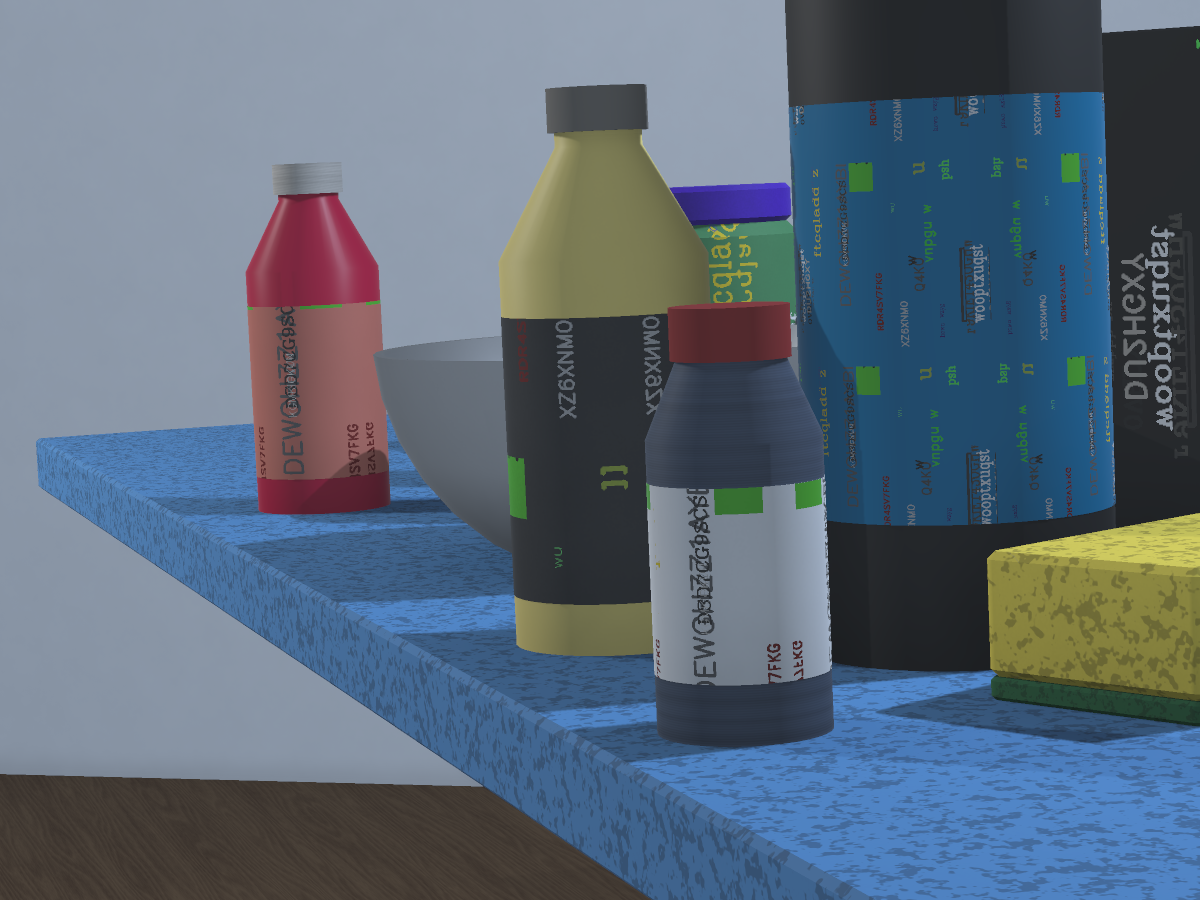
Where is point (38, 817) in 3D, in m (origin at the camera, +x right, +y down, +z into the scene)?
(-0.795, 0.520, 4.146)

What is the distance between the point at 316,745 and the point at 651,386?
351.3 centimetres

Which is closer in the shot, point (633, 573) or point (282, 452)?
point (633, 573)

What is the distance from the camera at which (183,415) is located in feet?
14.15

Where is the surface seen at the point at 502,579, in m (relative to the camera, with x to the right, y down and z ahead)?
(-0.034, 0.045, 1.019)

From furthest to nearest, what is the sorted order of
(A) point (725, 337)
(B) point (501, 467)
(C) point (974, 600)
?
1. (B) point (501, 467)
2. (C) point (974, 600)
3. (A) point (725, 337)

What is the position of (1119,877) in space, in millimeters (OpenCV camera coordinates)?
(100, 82, 562)

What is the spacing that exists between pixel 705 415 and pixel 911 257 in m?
0.11

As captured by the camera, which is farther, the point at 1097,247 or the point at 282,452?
the point at 282,452

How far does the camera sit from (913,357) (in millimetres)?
790

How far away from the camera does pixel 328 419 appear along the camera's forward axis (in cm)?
124.6

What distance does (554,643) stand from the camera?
0.85 m

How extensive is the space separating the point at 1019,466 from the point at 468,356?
0.37 m

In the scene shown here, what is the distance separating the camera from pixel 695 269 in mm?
851

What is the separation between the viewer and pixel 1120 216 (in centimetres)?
100.6

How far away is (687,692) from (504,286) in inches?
7.45

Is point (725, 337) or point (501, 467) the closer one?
point (725, 337)

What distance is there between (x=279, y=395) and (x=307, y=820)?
2.86m

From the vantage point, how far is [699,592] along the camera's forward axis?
704 mm

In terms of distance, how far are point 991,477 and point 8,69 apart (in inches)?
146.95

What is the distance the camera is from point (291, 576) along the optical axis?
3.451ft

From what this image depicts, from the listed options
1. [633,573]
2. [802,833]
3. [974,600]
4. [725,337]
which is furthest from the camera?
[633,573]

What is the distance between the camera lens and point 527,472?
2.802 ft
